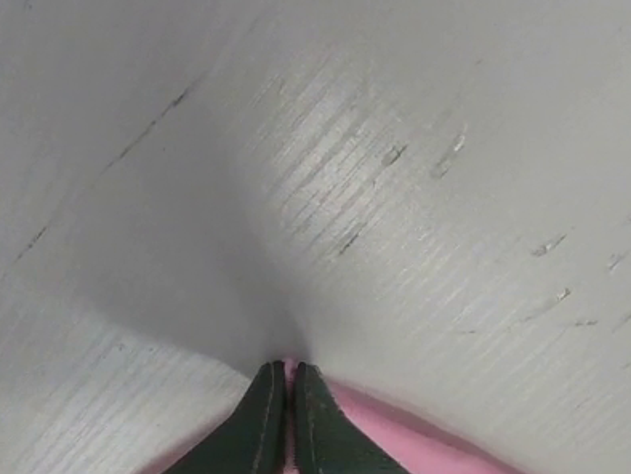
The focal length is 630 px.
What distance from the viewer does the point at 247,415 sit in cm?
10.5

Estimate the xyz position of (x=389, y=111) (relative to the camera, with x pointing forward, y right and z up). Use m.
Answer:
(0.124, 0.014, 0.024)

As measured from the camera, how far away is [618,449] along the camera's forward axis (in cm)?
18.9

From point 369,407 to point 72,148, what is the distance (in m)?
0.094

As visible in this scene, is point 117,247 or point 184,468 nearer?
point 184,468

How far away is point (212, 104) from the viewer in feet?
0.382

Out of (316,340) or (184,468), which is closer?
(184,468)

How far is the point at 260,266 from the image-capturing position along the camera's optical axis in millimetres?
134

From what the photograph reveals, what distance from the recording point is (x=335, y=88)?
0.392 feet

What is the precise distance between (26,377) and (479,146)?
10.9 cm

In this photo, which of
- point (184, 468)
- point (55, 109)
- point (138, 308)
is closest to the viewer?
point (184, 468)

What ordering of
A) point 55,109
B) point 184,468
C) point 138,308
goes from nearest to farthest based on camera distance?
point 184,468 < point 55,109 < point 138,308

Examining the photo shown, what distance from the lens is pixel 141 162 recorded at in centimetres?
11.9

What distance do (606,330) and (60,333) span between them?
5.28 inches

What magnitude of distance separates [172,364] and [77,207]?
43 millimetres

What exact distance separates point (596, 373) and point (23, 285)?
5.76 inches

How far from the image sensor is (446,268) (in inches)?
5.65

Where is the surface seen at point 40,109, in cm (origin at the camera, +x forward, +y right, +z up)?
(11.1, -4.8, 2.2)

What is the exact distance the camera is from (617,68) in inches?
5.07

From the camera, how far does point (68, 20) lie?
106 millimetres

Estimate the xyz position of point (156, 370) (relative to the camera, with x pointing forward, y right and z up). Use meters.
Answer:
(0.141, -0.037, -0.031)

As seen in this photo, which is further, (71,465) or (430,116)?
(71,465)

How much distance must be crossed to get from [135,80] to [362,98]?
0.041 m
